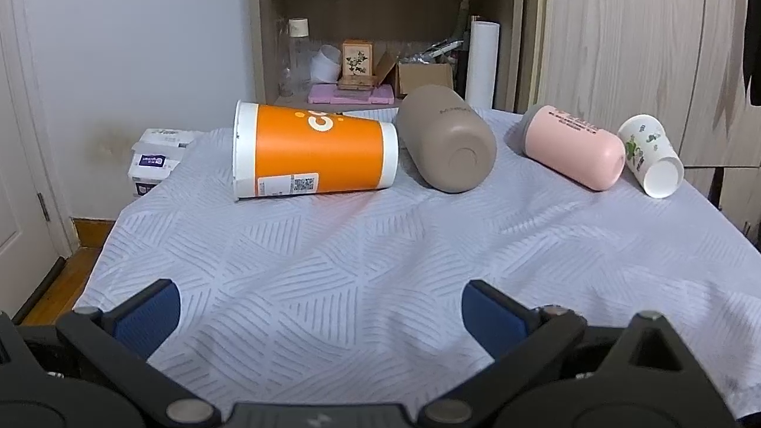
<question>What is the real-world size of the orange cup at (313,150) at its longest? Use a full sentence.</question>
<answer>At its longest, the orange cup at (313,150) measures roughly 136 mm.</answer>
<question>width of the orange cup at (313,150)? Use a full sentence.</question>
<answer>The orange cup at (313,150) has a width of 68 mm.</answer>
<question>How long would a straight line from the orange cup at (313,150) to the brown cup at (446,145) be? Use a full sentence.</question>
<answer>A string stretched from the orange cup at (313,150) to the brown cup at (446,145) would measure 110 mm.</answer>
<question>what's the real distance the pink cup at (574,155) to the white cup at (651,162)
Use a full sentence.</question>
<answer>The pink cup at (574,155) and the white cup at (651,162) sit about 90 mm from each other.</answer>
